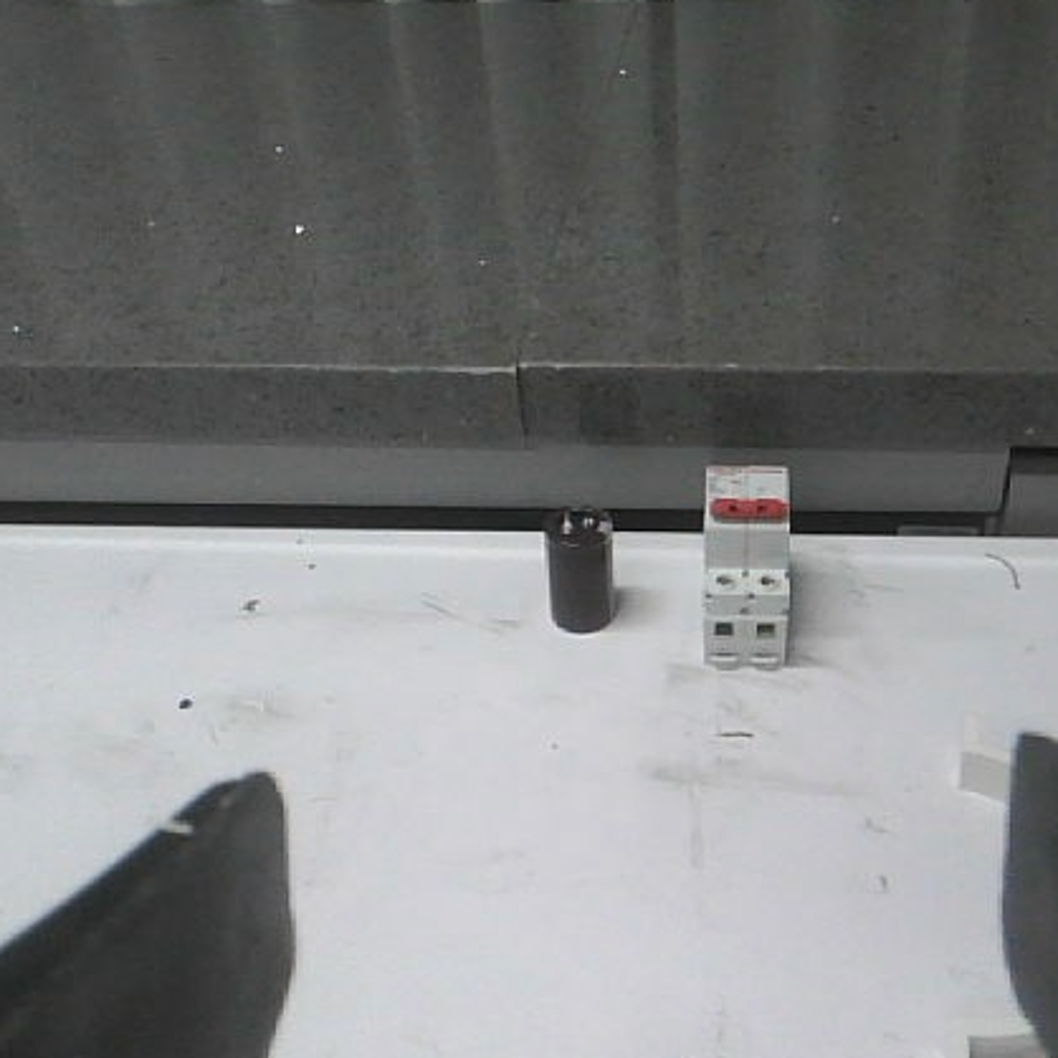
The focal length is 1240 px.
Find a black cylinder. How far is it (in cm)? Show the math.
Pixel: (580, 530)
Edges: (577, 507), (582, 631)
Apparent span = √((582 − 577)² + (631 − 507)²) = 124 px
True span ≈ 5.7 cm
Distance from the camera = focal length × true span / apparent span = 1240 × 5.7 / 124 = 57.0 cm
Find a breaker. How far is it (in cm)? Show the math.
Pixel: (750, 510)
Edges: (747, 466), (747, 664)
Apparent span = 664 − 466 = 198 px
True span ≈ 8.3 cm
Distance from the camera = focal length × true span / apparent span = 1240 × 8.3 / 198 = 52.0 cm
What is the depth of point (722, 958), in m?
0.421
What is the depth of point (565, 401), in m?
0.564
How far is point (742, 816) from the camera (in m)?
0.468
